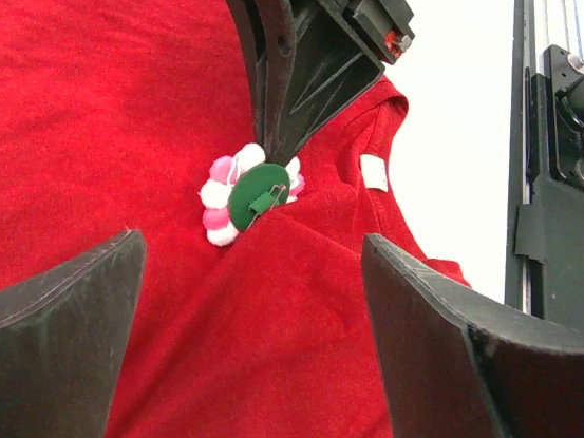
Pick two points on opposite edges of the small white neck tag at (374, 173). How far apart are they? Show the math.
Real size ≈ 2.5 cm
Opposite edges: (372, 155), (376, 189)
Size in pixels = √((376 − 372)² + (189 − 155)²) = 34 px
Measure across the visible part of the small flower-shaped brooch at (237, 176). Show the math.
Real size ≈ 4.0 cm
Opposite edges: (224, 156), (262, 214)
Size in pixels = √((262 − 224)² + (214 − 156)²) = 69 px
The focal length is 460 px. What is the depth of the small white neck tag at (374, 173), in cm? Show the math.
Distance from the camera = focal length × real size / size in pixels = 460 × 2.5 / 34 = 33.8 cm
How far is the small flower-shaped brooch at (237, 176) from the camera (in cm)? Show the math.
Distance from the camera = focal length × real size / size in pixels = 460 × 4.0 / 69 = 26.7 cm
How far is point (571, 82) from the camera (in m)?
0.47
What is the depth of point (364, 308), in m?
0.27
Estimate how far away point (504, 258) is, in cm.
33.7
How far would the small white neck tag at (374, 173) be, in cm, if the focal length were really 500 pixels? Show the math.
Distance from the camera = focal length × real size / size in pixels = 500 × 2.5 / 34 = 36.8 cm
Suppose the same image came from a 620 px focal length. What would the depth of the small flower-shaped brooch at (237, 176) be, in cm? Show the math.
Distance from the camera = focal length × real size / size in pixels = 620 × 4.0 / 69 = 35.9 cm
